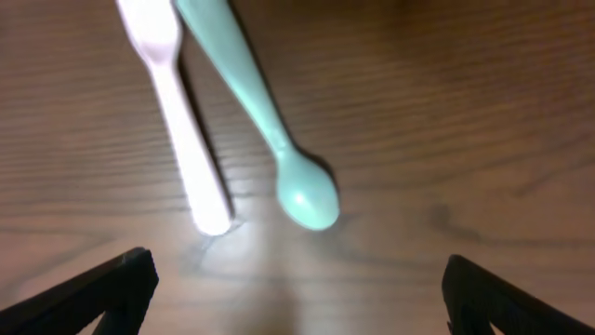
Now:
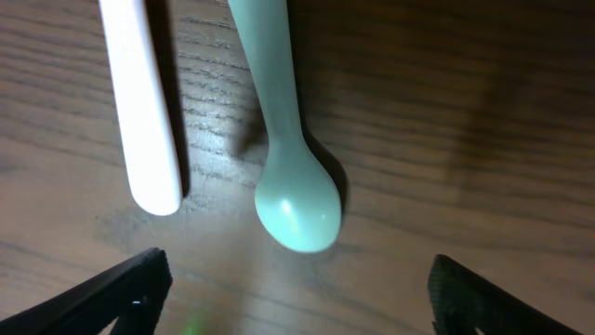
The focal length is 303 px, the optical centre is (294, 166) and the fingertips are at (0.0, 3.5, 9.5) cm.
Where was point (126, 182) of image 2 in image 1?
[193, 221]
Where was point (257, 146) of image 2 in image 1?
[270, 165]
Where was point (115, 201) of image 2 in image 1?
[188, 238]
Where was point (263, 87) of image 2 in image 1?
[261, 124]
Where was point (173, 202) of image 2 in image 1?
[226, 221]
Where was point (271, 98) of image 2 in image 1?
[268, 130]
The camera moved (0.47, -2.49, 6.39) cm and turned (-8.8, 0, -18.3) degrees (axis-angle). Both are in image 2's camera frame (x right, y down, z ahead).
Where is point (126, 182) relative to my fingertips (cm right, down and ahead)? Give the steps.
Match in image 1: (193, 221)
Lens distortion: small
Without the rotation = (193, 221) rotated by (8.8, 0, 18.3) degrees = (189, 141)
Parallax in x = 189 - 126 = 63 px
Pixels from centre = 189 - 294 = -105 px
Depth = (focal length · move right - pixels from centre · move ahead) / parallax = (303 · 0.47 - (-105) · 6.39) / 63 = (142.41 - (-670.95)) / 63 = 813.36 / 63 = 12.9 cm
Right of the camera = (x - centre x) · depth / focal length = (126 - 294) · 12.9 / 303 = -7.2 cm
Down from the camera = (y - centre y) · depth / focal length = (182 - 166) · 12.9 / 303 = 0.7 cm
Offset = (right, down, depth) - fingertips = (-7.2, 0.7, 12.9) - (0.0, 3.5, 9.5) = (-7.2, -2.8, 3.4) cm
Between the fingers? no
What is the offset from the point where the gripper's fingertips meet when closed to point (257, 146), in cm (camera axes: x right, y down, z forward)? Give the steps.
Match in image 1: (270, 165)
Lens distortion: small
Without the rotation = (270, 165) rotated by (8.8, 0, 18.3) degrees = (279, 111)
Parallax in y = 111 - 146 = -35 px
Pixels from centre = 111 - 166 = -55 px
Depth = (focal length · move down - pixels from centre · move ahead) / parallax = (303 · (-2.49) - (-55) · 6.39) / (-35) = (-754.47 - (-351.45)) / (-35) = -403.02 / (-35) = 11.5 cm
Right of the camera = (x - centre x) · depth / focal length = (257 - 294) · 11.5 / 303 = -1.4 cm
Down from the camera = (y - centre y) · depth / focal length = (146 - 166) · 11.5 / 303 = -0.8 cm
Offset = (right, down, depth) - fingertips = (-1.4, -0.8, 11.5) - (0.0, 3.5, 9.5) = (-1.4, -4.3, 2.0) cm
Between the fingers? no
